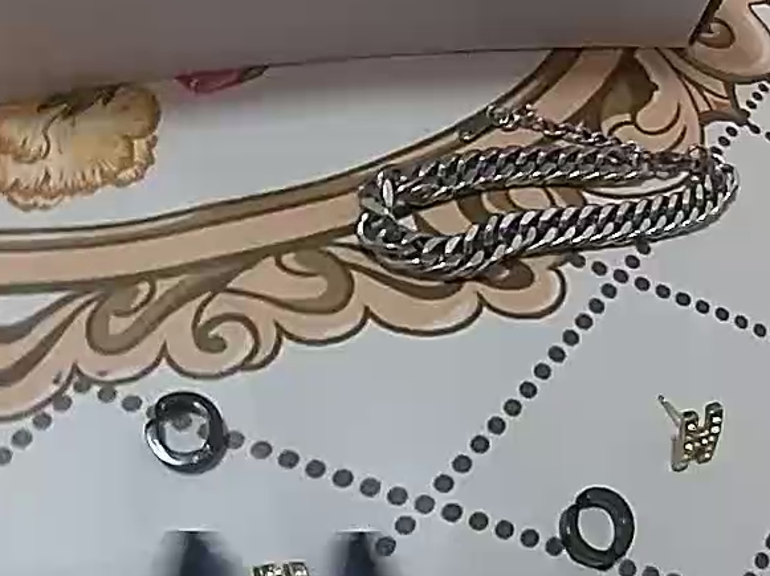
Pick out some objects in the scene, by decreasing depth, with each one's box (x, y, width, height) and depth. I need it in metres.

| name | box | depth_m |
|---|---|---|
| silver chain bracelet | [355, 106, 383, 173] | 0.159 |
| black ring | [144, 391, 84, 83] | 0.138 |
| gold earring | [657, 396, 67, 75] | 0.138 |

